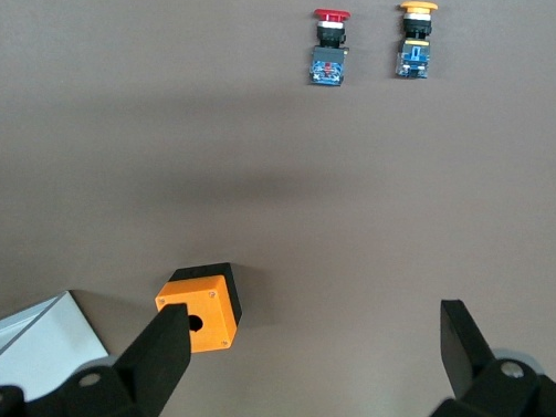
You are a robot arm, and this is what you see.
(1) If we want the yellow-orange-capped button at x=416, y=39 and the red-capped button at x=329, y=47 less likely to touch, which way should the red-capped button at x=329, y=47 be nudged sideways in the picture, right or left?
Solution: left
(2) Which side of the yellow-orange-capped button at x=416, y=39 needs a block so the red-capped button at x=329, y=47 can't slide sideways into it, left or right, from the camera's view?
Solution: left
